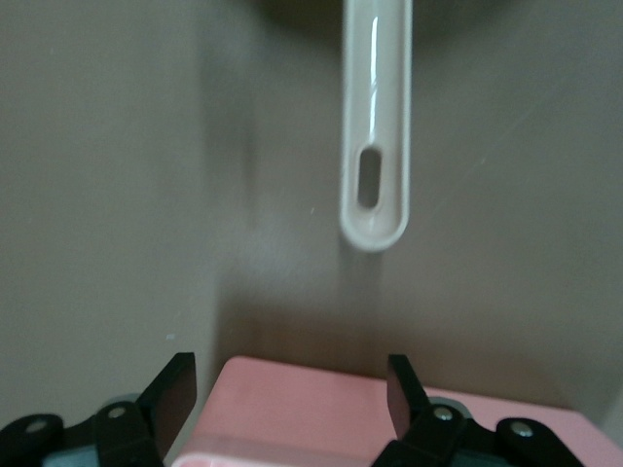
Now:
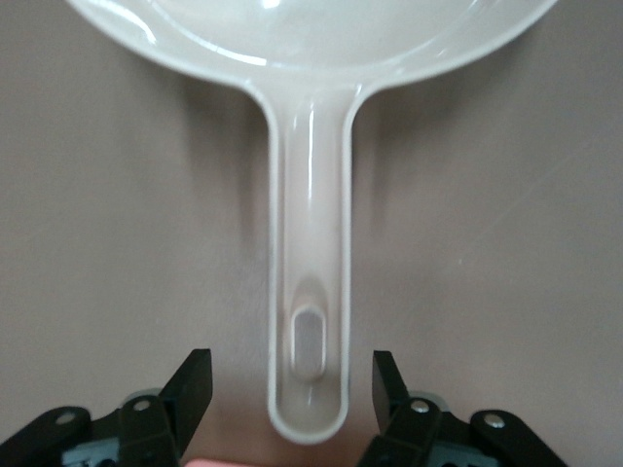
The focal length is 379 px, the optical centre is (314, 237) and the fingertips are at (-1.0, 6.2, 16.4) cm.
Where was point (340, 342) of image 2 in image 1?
[399, 175]
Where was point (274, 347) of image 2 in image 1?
[346, 172]
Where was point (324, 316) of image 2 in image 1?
[383, 155]
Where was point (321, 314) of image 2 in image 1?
[381, 152]
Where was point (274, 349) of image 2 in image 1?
[347, 174]
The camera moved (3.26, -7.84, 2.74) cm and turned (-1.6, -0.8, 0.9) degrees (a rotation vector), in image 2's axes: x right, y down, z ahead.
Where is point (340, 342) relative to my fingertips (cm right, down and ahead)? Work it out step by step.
In image 1: (399, 175)
Lens distortion: small
With the camera's turn undone = (399, 175) rotated by (1.6, 0.8, -0.9) degrees = (404, 162)
Shift in y = 162 - 342 = -180 px
Pixels from centre = 162 - 237 = -75 px
Depth = (focal length * move down - pixels from centre * move ahead) / shift = (379 * (-7.84) - (-75) * 2.74) / (-180) = (-2971.36 - (-205.5)) / (-180) = -2765.86 / (-180) = 15.4 cm
Right of the camera = (x - centre x) * depth / focal length = (340 - 314) * 15.4 / 379 = 1.1 cm
Down from the camera = (y - centre y) * depth / focal length = (342 - 237) * 15.4 / 379 = 4.3 cm
Offset = (right, down, depth) - fingertips = (1.1, 4.3, 15.4) - (-1.0, 6.2, 16.4) = (2.1, -1.9, -1.0) cm
Is that point where the fingertips would close? no
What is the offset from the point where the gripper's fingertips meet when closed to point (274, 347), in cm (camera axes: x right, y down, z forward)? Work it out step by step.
In image 1: (346, 172)
Lens distortion: small
With the camera's turn undone = (346, 172) rotated by (1.6, 0.8, -0.9) degrees = (350, 160)
Shift in y = 160 - 347 = -187 px
Pixels from centre = 160 - 237 = -77 px
Depth = (focal length * move down - pixels from centre * move ahead) / shift = (379 * (-7.84) - (-77) * 2.74) / (-187) = (-2971.36 - (-210.98)) / (-187) = -2760.38 / (-187) = 14.8 cm
Right of the camera = (x - centre x) * depth / focal length = (274 - 314) * 14.8 / 379 = -1.6 cm
Down from the camera = (y - centre y) * depth / focal length = (347 - 237) * 14.8 / 379 = 4.3 cm
Offset = (right, down, depth) - fingertips = (-1.6, 4.3, 14.8) - (-1.0, 6.2, 16.4) = (-0.6, -1.9, -1.6) cm
Is that point where the fingertips would close? no
